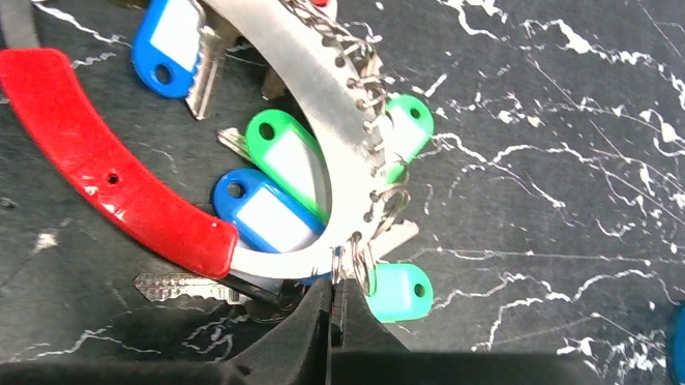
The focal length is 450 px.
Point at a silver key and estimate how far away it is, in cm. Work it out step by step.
Position in the image: (160, 287)
Edges: (135, 286), (232, 289)
Span in pixels = √((232 − 135)² + (289 − 286)²) = 97 px
Physical span ≈ 2.8 cm
Distance from the camera = focal length × physical span / span in pixels = 450 × 2.8 / 97 = 13.0 cm
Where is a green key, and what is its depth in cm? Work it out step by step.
Position in the image: (400, 299)
Edges: (399, 264), (399, 320)
Span in pixels = 320 − 264 = 56 px
Physical span ≈ 2.1 cm
Distance from the camera = focal length × physical span / span in pixels = 450 × 2.1 / 56 = 16.9 cm
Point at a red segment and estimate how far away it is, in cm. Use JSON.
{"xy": [194, 239], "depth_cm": 13.3}
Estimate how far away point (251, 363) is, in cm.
7.7
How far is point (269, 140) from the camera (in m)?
0.152
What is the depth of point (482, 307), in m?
0.204
